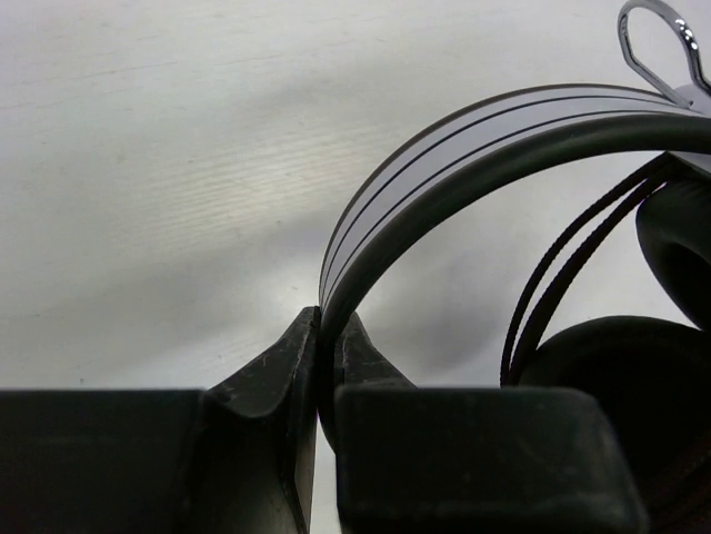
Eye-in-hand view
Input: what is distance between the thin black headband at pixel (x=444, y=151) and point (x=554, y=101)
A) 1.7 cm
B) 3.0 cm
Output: B)
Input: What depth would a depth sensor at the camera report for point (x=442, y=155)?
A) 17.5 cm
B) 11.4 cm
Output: B)
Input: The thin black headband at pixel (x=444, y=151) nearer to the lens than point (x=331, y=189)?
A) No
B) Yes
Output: B)
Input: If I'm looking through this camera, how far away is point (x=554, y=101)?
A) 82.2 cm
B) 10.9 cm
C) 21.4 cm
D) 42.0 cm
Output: B)
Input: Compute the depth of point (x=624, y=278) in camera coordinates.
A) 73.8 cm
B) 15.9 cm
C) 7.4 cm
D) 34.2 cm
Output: D)
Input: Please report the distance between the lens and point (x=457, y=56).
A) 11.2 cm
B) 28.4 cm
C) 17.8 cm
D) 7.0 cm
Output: B)
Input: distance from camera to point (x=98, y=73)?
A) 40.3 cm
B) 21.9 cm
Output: B)
